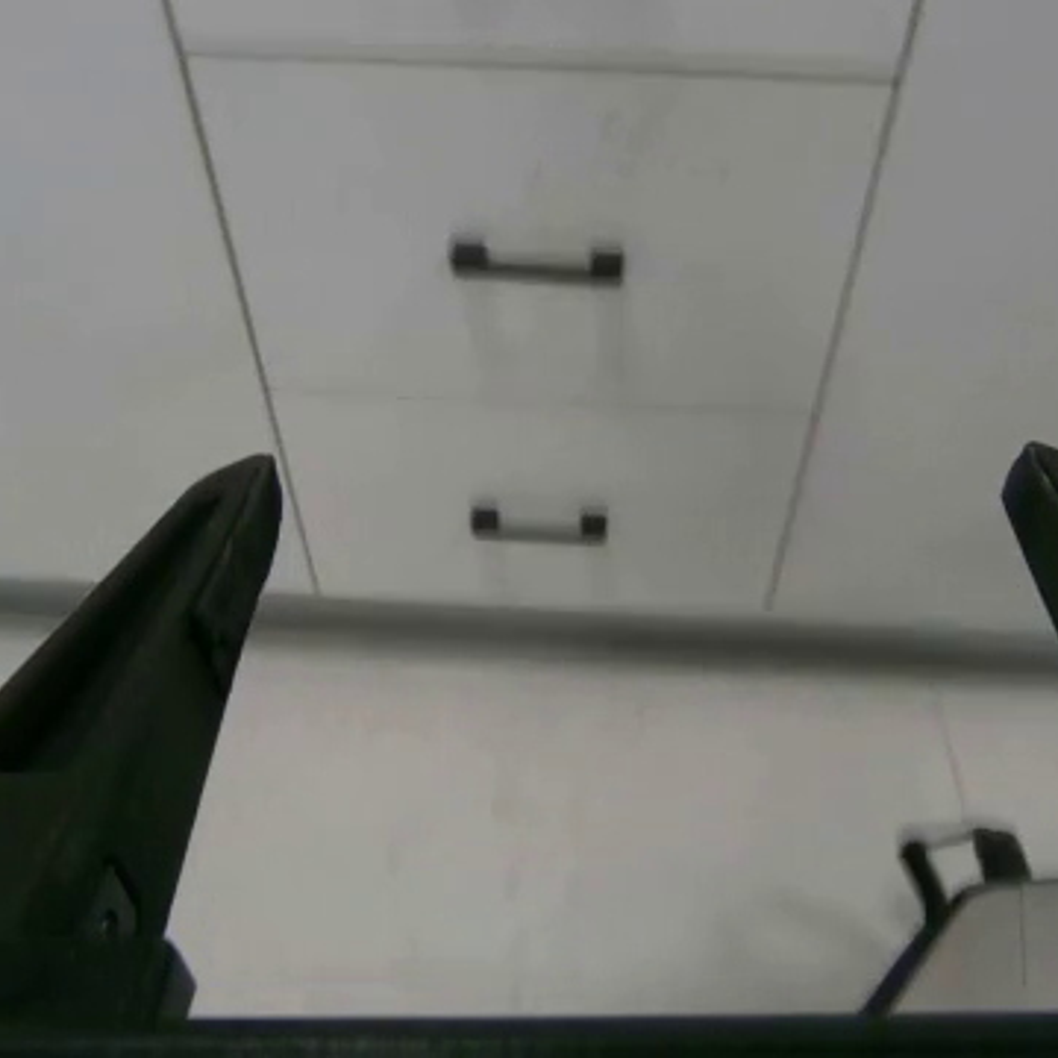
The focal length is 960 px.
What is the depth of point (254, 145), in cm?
53.5
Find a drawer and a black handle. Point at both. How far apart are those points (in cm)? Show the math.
Drawer: at (697, 174), depth ≈ 53.3 cm
Black handle: at (477, 265), depth ≈ 56.7 cm
Difference in the image plane ≈ 13.3 cm
Depth difference = 56.7 − 53.3 = 3.4 cm
Distance = √(difference in the image plane² + depth difference²) = √(13.3² + 3.4²) = 13.7 cm
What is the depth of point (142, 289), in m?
0.604
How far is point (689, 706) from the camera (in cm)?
84.7
